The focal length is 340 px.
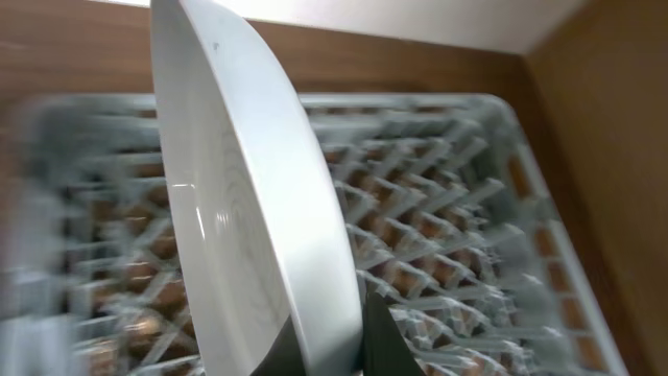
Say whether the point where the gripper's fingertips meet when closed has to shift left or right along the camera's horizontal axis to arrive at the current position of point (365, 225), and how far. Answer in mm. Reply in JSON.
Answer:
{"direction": "right", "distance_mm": 42}

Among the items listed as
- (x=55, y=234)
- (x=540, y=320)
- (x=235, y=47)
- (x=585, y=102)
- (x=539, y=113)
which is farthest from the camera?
(x=539, y=113)

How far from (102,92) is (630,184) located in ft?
2.283

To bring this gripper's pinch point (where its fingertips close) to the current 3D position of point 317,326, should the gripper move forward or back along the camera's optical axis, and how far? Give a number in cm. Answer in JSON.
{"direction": "back", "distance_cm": 2.7}

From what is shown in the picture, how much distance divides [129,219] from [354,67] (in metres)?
0.359

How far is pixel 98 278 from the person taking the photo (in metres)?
0.307

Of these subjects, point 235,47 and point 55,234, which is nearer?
point 235,47

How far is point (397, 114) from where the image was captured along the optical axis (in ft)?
1.288

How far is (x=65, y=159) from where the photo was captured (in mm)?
293

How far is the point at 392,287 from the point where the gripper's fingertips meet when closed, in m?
0.307

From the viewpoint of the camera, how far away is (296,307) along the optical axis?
0.067 metres

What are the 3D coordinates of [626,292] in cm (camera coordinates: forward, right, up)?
(48.1, 42.4, -15.1)

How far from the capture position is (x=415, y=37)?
56.5 cm

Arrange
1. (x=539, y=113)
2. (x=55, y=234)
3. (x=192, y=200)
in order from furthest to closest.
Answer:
(x=539, y=113)
(x=55, y=234)
(x=192, y=200)

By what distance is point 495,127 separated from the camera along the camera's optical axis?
0.428 m

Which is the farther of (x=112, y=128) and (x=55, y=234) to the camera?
(x=112, y=128)

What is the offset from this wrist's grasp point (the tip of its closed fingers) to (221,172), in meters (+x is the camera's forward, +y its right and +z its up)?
(0.089, -0.059, 0.043)

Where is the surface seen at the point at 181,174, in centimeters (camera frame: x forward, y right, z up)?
(20.3, -9.0, 0.8)

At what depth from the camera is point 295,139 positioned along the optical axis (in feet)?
0.250

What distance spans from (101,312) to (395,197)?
32.9 centimetres

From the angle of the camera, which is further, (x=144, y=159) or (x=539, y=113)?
(x=539, y=113)

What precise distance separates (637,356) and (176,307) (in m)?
0.590

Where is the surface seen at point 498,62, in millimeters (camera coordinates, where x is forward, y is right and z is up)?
(614, 305, 229)

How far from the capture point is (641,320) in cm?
46.7

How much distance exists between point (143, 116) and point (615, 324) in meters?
0.640

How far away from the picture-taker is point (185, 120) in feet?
0.595

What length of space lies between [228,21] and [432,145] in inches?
16.38
